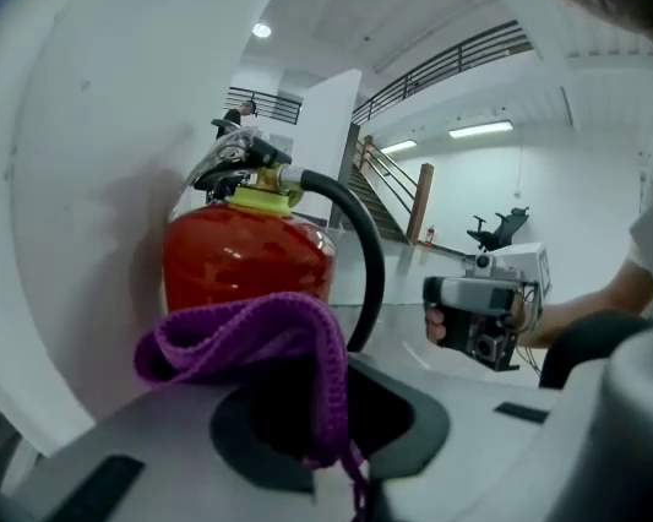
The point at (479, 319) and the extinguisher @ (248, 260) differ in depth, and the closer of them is the extinguisher @ (248, 260).
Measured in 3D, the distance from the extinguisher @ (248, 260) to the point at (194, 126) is 0.16 meters.
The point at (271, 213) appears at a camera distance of 0.11 meters.
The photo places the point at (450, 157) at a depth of 3.02 meters.
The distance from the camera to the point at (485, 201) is 2.46 meters.
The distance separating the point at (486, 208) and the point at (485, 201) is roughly 0.13 meters.
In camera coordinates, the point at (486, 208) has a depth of 2.45 meters.
